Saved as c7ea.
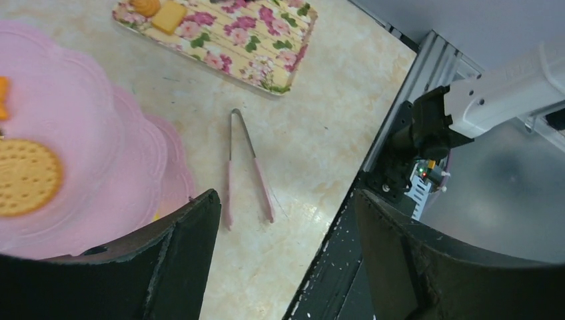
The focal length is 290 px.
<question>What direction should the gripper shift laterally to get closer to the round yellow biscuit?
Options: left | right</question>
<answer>left</answer>
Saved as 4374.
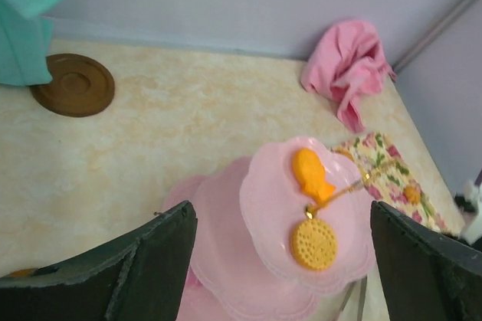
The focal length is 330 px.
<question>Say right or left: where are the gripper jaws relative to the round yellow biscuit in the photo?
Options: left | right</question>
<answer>left</answer>
